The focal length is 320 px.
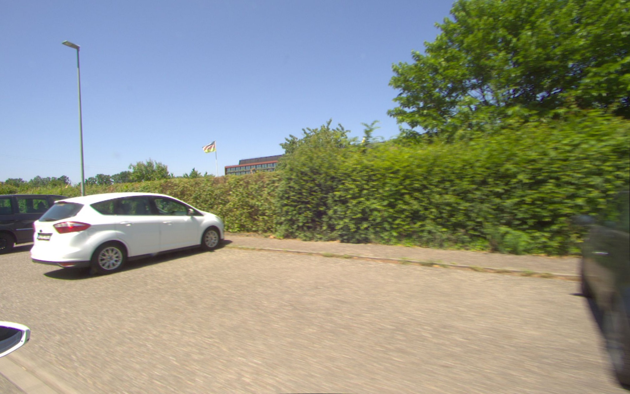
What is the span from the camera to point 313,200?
933 centimetres

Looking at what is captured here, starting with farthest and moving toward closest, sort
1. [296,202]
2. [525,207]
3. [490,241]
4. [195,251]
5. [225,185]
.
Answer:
[225,185], [296,202], [195,251], [490,241], [525,207]

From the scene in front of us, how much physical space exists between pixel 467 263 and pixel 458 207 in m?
1.71

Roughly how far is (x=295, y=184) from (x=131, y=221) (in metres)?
4.46

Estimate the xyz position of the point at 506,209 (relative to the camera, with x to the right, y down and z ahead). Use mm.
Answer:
(4067, 135, 6862)

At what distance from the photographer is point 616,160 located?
19.1ft

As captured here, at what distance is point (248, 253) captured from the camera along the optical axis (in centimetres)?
804

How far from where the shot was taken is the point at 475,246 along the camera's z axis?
716 centimetres

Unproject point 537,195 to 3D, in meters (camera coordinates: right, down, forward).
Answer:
(4.47, -0.14, 6.49)

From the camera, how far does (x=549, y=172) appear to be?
650 centimetres

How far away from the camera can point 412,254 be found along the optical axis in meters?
6.97

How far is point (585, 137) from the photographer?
649 centimetres

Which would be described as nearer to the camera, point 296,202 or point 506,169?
point 506,169

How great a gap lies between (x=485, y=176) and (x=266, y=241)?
5958mm

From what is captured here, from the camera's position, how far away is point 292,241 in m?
9.47

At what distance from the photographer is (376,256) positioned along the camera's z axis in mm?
6887

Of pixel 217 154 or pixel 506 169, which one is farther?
pixel 217 154

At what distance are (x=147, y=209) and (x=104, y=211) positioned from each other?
3.02 feet

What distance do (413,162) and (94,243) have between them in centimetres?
719

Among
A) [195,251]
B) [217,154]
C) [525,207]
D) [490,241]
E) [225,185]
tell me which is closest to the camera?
[525,207]

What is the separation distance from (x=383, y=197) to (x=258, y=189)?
440cm

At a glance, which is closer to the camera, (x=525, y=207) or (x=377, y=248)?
(x=525, y=207)

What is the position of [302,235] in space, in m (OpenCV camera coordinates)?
(-0.39, 0.93, 9.51)
